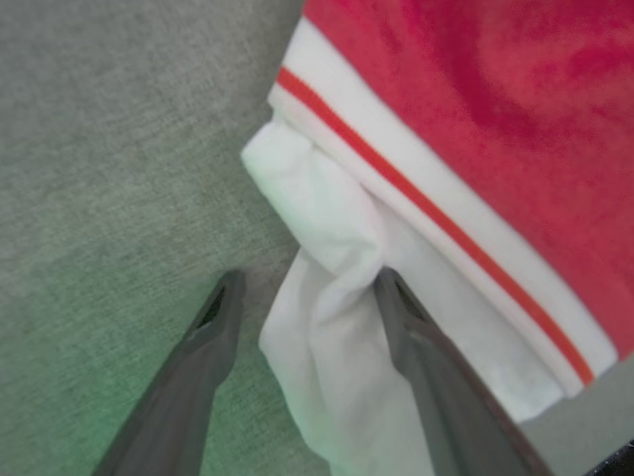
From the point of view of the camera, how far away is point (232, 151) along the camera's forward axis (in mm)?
83

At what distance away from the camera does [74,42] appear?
74 mm

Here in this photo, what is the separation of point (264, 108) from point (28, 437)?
106 millimetres

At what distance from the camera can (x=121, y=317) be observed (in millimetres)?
83

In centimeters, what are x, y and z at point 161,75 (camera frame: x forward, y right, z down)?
(7.8, -3.7, -3.9)

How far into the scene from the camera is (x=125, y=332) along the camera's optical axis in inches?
3.30

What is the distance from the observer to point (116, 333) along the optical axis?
0.083m

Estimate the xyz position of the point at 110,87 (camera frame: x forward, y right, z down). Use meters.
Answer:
(0.076, -0.049, -0.036)

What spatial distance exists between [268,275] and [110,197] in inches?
1.70

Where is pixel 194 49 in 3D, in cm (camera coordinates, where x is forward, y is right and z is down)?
(7.8, -3.0, -4.5)

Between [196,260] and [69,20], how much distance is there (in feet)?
0.212

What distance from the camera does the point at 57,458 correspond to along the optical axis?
0.086 metres

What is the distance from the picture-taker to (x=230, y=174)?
0.083 meters

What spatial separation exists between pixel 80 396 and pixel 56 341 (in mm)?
16

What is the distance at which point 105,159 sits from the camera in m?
0.078

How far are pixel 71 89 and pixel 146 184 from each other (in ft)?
0.092

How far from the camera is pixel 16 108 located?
0.074 meters
